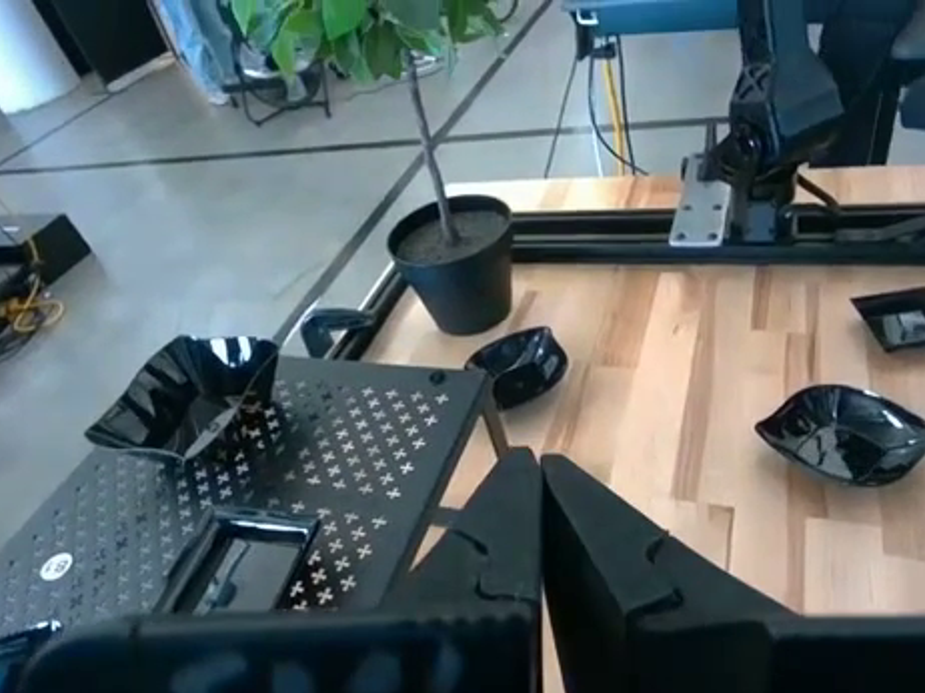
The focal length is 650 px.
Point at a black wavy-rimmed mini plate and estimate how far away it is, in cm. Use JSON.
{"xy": [171, 413], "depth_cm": 36.6}
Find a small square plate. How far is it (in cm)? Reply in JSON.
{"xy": [909, 319], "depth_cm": 50.8}
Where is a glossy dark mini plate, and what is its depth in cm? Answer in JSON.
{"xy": [837, 429], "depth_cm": 44.0}
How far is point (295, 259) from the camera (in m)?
2.572
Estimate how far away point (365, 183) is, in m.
2.942
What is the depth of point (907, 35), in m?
0.796
